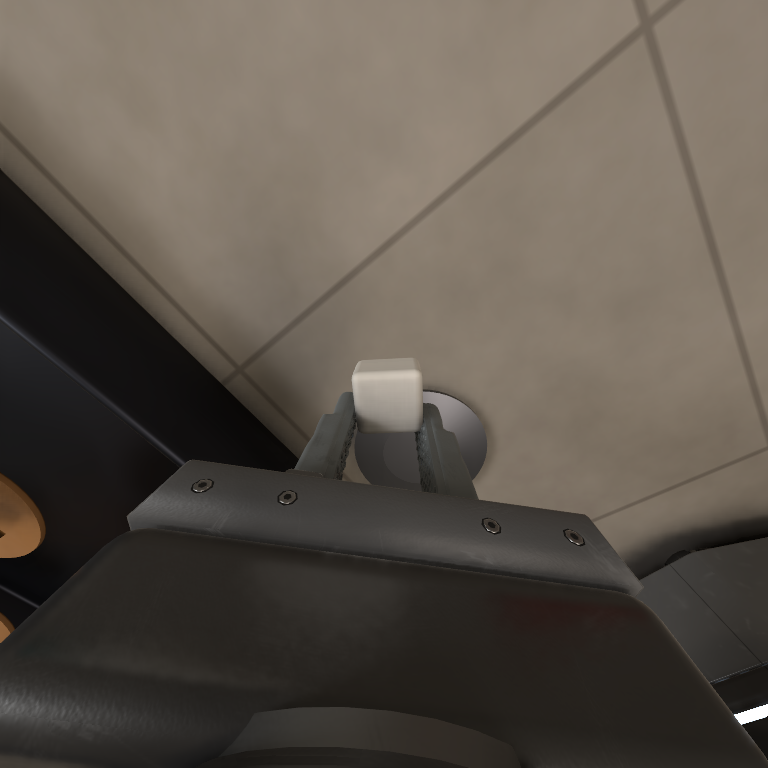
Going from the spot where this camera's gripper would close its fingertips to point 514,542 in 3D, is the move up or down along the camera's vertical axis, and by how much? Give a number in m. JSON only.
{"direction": "down", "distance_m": 0.020}

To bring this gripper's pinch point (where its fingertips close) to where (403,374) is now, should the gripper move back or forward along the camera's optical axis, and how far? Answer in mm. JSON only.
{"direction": "back", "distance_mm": 33}

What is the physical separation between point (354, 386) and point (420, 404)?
34mm

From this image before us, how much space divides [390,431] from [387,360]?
38 mm

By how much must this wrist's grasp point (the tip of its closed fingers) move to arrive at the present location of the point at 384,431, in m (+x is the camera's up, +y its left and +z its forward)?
(-0.008, 0.002, -0.021)

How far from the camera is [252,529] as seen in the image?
0.189 feet

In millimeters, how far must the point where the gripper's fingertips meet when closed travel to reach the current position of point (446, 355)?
192

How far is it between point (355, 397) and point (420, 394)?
0.032 m

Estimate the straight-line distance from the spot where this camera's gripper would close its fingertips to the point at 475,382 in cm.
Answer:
21.4

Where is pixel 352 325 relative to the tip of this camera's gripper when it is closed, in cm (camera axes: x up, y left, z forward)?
(8.6, 4.0, 16.0)

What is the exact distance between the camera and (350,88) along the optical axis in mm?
243

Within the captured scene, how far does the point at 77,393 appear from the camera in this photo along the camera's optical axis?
36.0cm

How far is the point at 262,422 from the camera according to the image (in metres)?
0.380

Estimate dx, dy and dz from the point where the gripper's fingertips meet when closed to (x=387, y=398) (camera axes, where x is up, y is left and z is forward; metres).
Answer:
(0.010, 0.001, -0.029)

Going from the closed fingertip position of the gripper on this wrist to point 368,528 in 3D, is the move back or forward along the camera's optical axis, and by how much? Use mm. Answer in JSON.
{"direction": "back", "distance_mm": 101}

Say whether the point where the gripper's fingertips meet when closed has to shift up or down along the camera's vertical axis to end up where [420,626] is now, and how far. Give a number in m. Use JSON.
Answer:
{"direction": "down", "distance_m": 0.023}

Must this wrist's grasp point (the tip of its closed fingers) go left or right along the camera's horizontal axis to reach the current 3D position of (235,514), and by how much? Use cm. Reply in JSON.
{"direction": "left", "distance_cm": 3.5}

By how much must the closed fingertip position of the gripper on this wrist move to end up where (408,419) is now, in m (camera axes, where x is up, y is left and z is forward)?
(-0.001, -0.010, -0.025)

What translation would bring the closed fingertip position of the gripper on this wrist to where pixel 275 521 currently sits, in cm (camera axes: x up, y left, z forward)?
(-1.3, 2.6, -10.3)

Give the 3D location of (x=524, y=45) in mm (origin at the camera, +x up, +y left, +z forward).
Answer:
(283, -117, 228)
